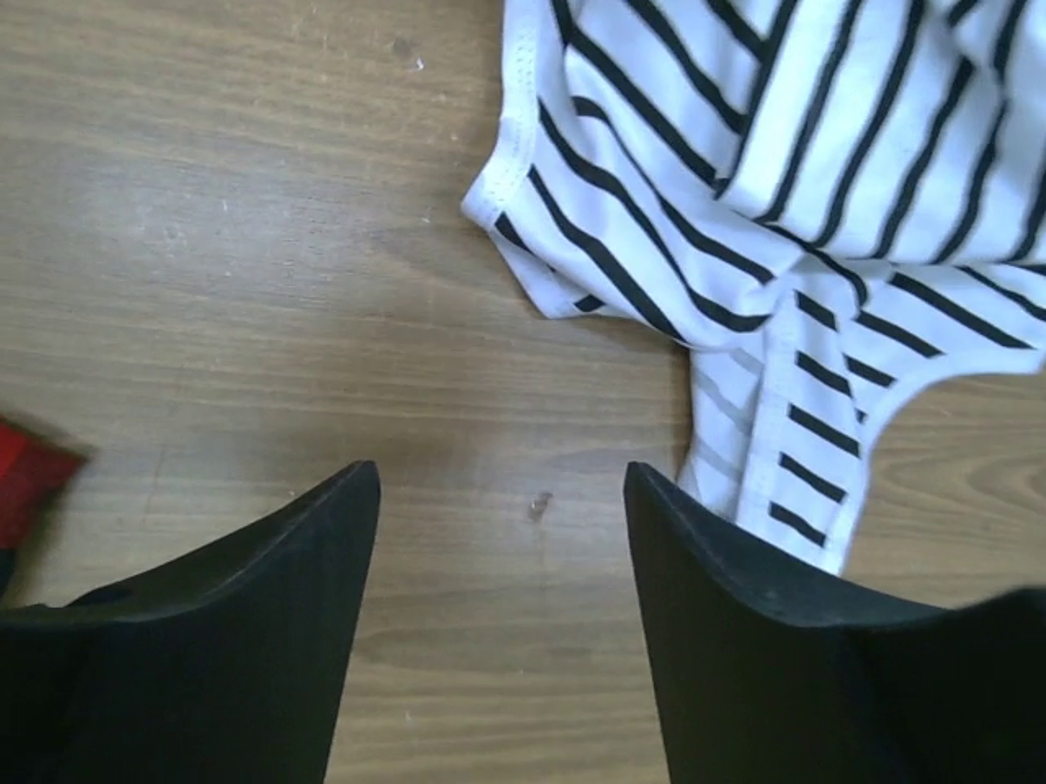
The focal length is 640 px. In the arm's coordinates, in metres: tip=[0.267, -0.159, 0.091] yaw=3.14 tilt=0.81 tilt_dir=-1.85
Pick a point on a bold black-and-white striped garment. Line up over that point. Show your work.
Bold black-and-white striped garment: pixel (796, 187)
Where the gripper would land: (451, 436)
Offset right in the image ≈ 0.096 m
Offset up in the image ≈ 0.076 m
Image right, in the arm's axes = (cos(yaw), sin(yaw)) = (cos(3.14), sin(3.14)) = (-1.000, 0.002)
Image up, in the arm's axes = (-sin(yaw), cos(yaw)) = (-0.002, -1.000)
Move = offset right · image right + offset up · image up = 0.096 · (-1.000, 0.002) + 0.076 · (-0.002, -1.000) = (-0.096, -0.076) m
Target = tip + move = (0.267, -0.159) + (-0.096, -0.076) = (0.171, -0.235) m
Length of the move = √((-0.096)² + (-0.076)²) = 0.122 m
Lined up before moving (within 0.02 m)? 0.122 ≥ 0.02, so no
